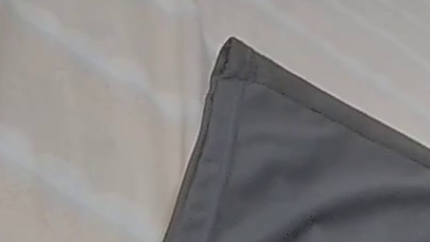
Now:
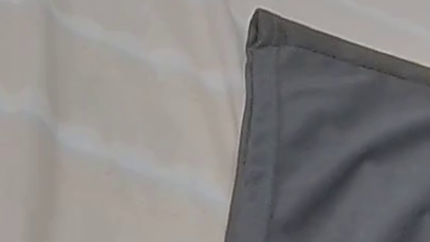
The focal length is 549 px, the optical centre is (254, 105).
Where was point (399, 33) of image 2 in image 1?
[374, 89]
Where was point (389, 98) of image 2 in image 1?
[351, 158]
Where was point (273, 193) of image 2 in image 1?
out of view
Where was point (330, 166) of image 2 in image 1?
[275, 224]
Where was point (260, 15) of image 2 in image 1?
[233, 44]
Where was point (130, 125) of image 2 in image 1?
[67, 139]
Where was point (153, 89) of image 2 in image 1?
[102, 104]
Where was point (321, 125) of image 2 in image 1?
[275, 176]
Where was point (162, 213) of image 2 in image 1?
out of view
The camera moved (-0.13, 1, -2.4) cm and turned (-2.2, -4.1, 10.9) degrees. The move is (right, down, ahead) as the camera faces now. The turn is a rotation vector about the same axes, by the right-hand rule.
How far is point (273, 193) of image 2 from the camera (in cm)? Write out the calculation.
Match in image 1: out of view, so can't triangulate
Estimated depth ≈ 24.7 cm
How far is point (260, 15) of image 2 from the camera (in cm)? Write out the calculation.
Match in image 1: (233, 44)
Lens distortion: small
With the camera's turn undone = (233, 44) rotated by (2.2, 4.1, -10.9) degrees = (259, 24)
Disparity in y = 24 - 15 = 9 px, too small to triangulate
Estimated depth ≈ 33.8 cm
